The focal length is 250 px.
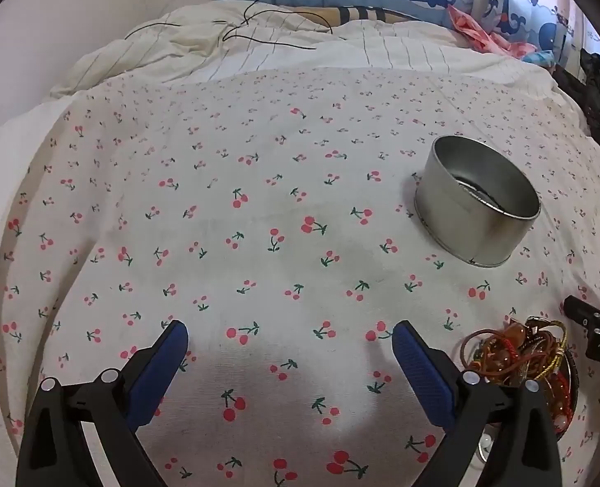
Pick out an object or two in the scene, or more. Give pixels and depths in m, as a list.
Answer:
- metal tin (475, 206): 0.124 m

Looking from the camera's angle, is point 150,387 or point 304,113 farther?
point 304,113

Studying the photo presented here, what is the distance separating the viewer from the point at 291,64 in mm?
430

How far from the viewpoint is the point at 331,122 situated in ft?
0.860

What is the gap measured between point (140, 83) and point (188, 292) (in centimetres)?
45.6

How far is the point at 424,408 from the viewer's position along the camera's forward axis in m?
0.069

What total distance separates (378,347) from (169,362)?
0.105 meters

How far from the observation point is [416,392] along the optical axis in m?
0.079

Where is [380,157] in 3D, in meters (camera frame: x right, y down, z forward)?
(0.074, -0.079, 0.217)

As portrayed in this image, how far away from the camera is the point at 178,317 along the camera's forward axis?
0.145 metres

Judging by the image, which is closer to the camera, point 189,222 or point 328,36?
point 189,222

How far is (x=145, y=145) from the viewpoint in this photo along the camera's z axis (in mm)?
262

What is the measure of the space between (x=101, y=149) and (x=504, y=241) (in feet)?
1.329

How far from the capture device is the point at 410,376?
87 millimetres

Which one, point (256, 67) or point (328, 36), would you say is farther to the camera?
point (328, 36)

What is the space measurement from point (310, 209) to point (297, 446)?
0.153 metres

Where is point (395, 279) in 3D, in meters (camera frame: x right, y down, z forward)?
(0.060, 0.022, 0.150)

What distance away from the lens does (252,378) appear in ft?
0.377
